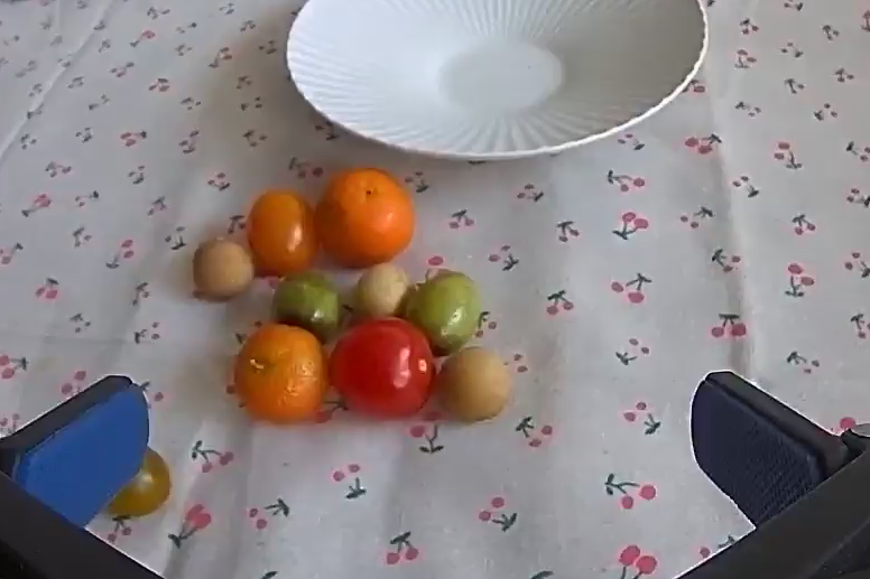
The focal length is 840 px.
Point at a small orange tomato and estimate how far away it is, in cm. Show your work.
Pixel: (281, 233)
Edges: (245, 238), (315, 227)
Apparent size = sqrt((315 - 245)^2 + (238 - 227)^2) = 71 px
Actual size: about 3.2 cm
Depth = focal length * actual size / apparent size = 840 * 3.2 / 71 = 37.9 cm
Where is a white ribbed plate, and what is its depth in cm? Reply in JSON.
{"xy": [377, 57], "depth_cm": 45.1}
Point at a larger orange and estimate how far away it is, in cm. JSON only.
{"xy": [366, 216], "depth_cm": 34.7}
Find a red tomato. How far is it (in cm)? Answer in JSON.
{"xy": [382, 365], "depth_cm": 29.3}
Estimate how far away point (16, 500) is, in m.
0.073
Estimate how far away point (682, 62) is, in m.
0.384
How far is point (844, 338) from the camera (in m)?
0.298
